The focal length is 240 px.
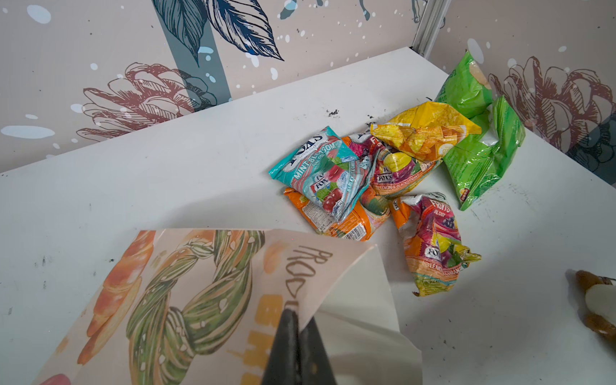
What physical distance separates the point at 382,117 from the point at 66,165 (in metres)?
0.627

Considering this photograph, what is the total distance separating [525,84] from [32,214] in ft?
3.193

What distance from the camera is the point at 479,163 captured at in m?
0.384

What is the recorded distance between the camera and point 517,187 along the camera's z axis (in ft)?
1.436

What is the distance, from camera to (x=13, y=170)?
41.7 centimetres

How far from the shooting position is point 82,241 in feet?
1.160

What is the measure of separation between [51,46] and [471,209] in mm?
710

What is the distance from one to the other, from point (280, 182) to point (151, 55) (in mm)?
326

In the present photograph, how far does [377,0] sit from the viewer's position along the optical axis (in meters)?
0.568

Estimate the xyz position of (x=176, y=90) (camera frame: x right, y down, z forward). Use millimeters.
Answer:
(-276, -199, 485)

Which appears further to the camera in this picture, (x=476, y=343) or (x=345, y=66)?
(x=345, y=66)

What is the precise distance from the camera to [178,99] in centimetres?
49.9

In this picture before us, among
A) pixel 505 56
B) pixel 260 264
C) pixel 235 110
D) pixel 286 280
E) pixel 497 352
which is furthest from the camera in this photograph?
pixel 505 56

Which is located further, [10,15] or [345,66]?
[345,66]

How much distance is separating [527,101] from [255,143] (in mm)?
604

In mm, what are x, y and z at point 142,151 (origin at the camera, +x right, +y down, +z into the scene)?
(-322, -74, 452)

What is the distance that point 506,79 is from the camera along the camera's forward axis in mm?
576

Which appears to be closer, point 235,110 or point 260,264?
point 260,264

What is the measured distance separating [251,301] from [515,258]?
16.23 inches

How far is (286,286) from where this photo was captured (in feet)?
0.365

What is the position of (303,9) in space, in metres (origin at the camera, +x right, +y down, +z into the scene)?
(-0.010, -0.366, 0.504)

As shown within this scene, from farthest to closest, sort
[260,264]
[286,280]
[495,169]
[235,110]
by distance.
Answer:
[235,110] → [495,169] → [260,264] → [286,280]

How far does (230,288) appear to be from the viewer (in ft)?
0.446
